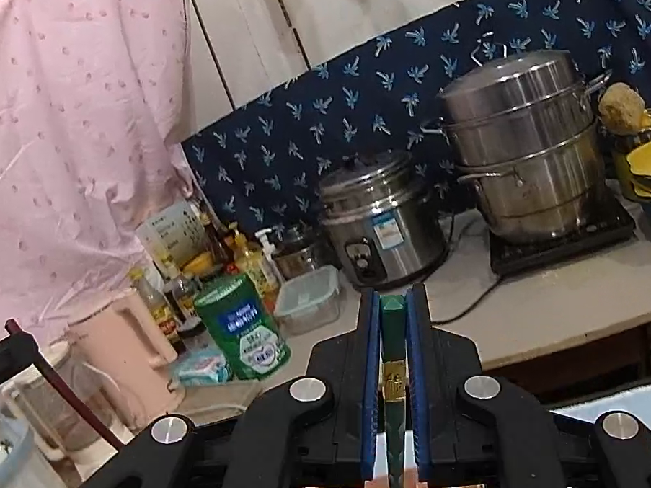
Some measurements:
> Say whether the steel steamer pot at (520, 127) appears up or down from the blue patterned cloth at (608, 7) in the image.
down
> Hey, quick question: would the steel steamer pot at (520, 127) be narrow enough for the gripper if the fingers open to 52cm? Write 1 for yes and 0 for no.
1
